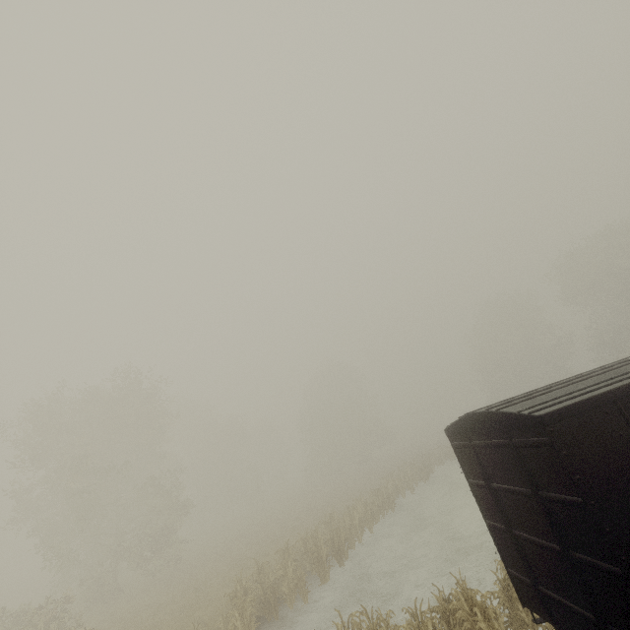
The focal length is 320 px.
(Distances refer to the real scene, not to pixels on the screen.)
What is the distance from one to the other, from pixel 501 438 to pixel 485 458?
0.95 m

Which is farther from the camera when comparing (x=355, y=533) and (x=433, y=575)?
(x=355, y=533)

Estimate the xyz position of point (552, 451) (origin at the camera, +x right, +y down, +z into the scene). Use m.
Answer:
(3.62, 2.08, 4.80)

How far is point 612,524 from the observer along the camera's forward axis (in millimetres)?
4305

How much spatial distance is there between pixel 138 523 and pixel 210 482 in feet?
49.9

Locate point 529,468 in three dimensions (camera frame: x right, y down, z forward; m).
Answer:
(3.66, 2.62, 5.39)

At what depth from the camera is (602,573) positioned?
4484 mm

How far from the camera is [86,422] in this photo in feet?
90.2

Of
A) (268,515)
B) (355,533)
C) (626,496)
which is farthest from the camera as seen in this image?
(268,515)

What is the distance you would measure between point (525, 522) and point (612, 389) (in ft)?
9.62

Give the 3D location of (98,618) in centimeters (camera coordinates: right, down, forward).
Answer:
(-1401, 1969, 2042)

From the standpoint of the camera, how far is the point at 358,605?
12711 mm

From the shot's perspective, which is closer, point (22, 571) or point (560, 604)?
point (560, 604)

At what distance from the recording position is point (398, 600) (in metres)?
12.2

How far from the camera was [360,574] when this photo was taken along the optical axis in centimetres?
1537

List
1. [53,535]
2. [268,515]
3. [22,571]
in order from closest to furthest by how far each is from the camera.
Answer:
[53,535]
[268,515]
[22,571]

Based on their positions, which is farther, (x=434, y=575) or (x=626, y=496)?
(x=434, y=575)
